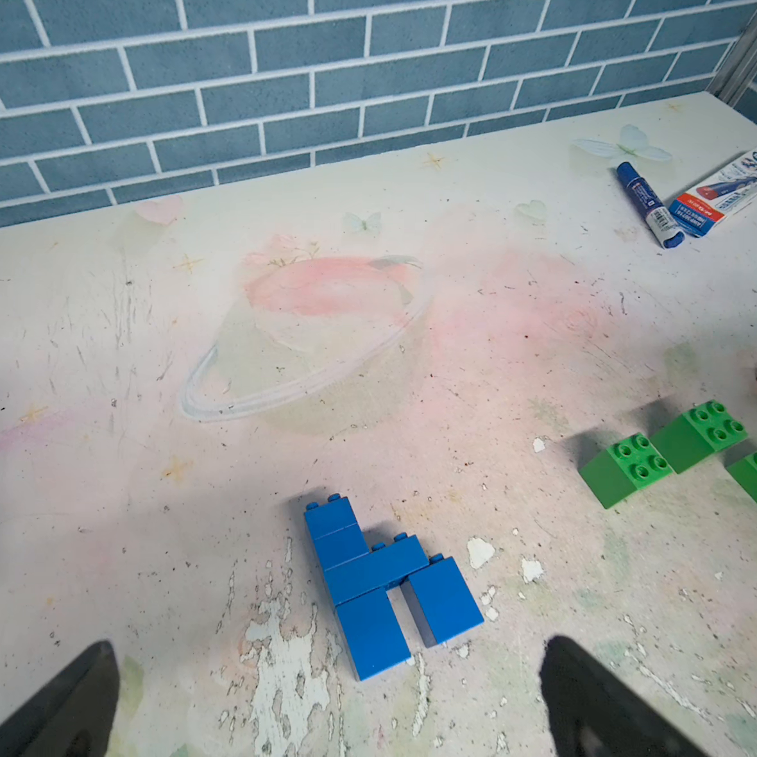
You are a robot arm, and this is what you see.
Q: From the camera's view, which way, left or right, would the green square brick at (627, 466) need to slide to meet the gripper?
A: left
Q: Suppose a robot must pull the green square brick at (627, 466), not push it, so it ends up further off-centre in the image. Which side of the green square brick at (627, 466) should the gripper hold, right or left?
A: right
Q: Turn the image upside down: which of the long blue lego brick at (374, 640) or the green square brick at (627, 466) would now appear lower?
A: the green square brick
